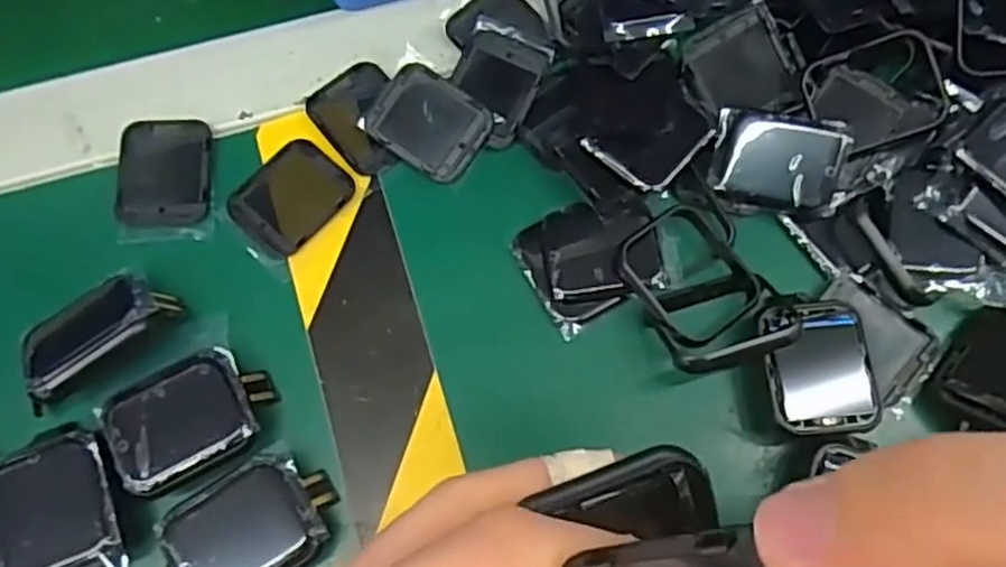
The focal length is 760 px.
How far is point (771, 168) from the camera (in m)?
0.265
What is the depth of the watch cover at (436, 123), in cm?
27.7
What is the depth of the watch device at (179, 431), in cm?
24.2
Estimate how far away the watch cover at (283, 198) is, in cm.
27.2
